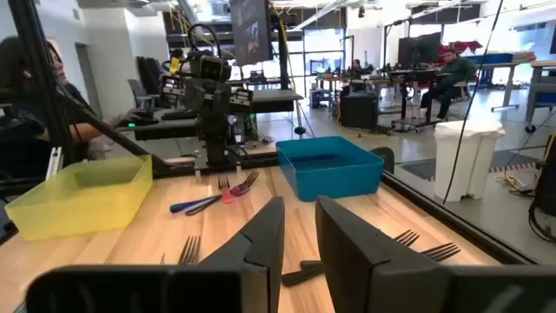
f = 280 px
<question>What's the fingertip-to-target distance if the target is the fork at pixel 189,252?</question>
<answer>Roughly 35.5 cm</answer>
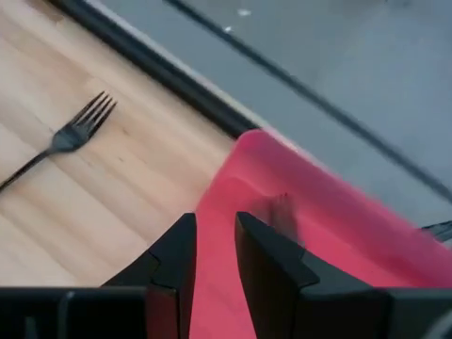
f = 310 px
<question>What's the fingertip-to-target distance if the target is the dark grey fork at pixel 80,128?</question>
<answer>Roughly 21.0 cm</answer>
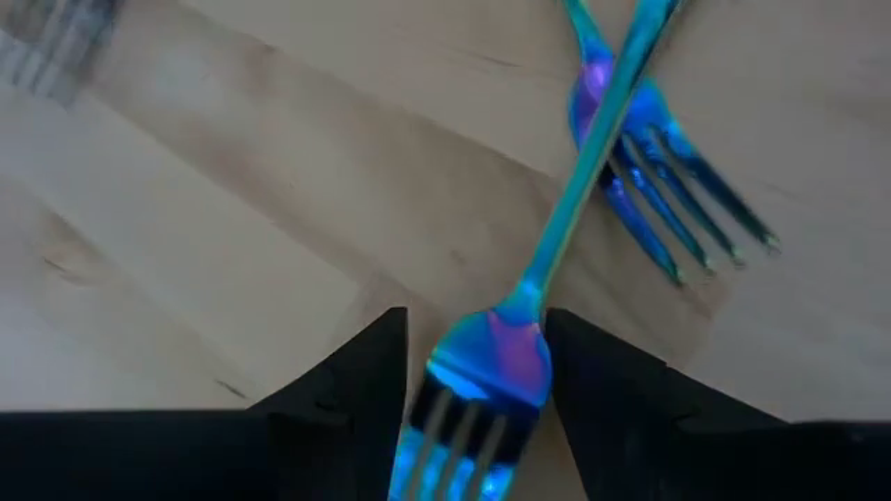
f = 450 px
<question>What's the fingertip-to-target distance if the target is the blue-cyan fork at pixel 481,397?</question>
<answer>Roughly 2.1 cm</answer>
